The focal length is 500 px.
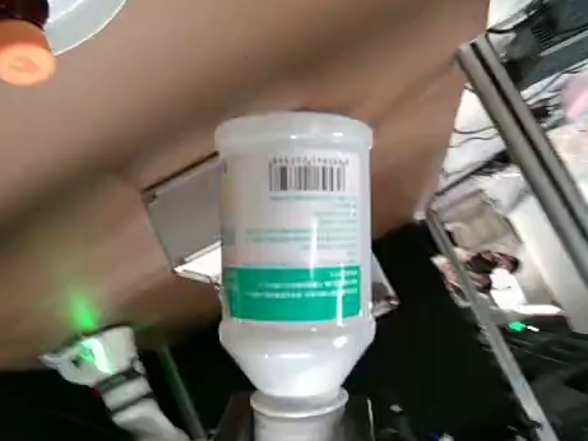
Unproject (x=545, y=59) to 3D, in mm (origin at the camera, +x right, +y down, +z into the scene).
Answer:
(376, -242, 731)

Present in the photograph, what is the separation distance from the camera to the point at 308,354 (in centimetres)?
12.3

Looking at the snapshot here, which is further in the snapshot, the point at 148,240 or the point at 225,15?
the point at 148,240

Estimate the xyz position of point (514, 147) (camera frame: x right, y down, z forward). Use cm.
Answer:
(29.8, -10.0, 65.8)

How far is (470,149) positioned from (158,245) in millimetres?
825

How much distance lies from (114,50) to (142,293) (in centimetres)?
79.2

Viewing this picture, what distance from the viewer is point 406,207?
1579 mm

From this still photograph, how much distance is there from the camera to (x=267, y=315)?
12.5cm

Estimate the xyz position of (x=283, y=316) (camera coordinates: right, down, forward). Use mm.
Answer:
(-2, 24, 124)

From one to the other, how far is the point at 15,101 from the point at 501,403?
1.72 meters

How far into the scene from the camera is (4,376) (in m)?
1.19

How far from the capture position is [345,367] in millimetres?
132

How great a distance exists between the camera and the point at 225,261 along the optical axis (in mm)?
135

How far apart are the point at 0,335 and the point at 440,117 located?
3.055 ft

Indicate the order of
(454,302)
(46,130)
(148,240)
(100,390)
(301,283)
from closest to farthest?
(301,283)
(46,130)
(148,240)
(100,390)
(454,302)

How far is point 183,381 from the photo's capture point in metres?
1.93

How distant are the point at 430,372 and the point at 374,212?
0.68 metres

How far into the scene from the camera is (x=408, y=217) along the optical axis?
5.831 feet

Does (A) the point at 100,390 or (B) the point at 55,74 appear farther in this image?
(A) the point at 100,390

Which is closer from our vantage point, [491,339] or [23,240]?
[23,240]

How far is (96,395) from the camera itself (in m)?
1.26

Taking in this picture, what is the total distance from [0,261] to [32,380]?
27.82 inches

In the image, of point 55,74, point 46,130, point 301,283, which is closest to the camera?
point 301,283
